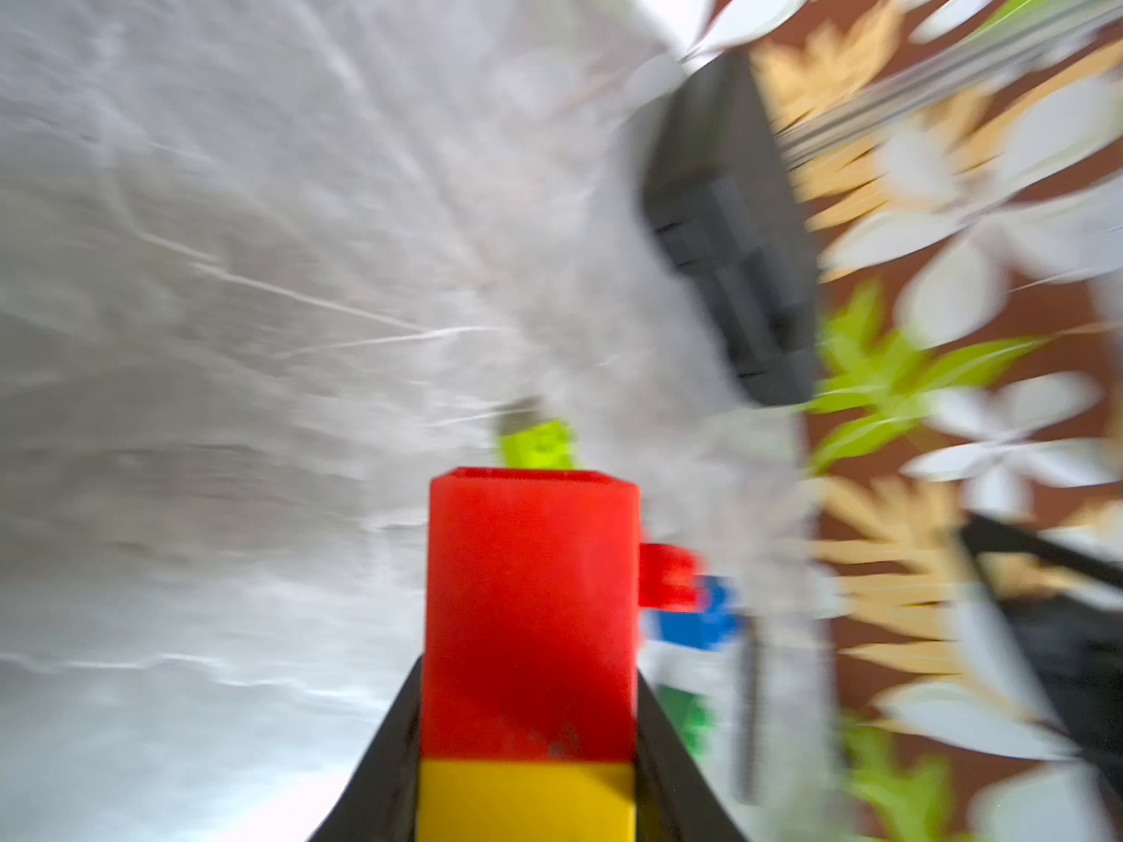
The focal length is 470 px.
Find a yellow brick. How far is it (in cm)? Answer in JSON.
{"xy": [483, 802], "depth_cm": 6.7}
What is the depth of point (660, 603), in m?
0.246
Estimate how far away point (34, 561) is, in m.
0.113
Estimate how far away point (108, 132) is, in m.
0.133
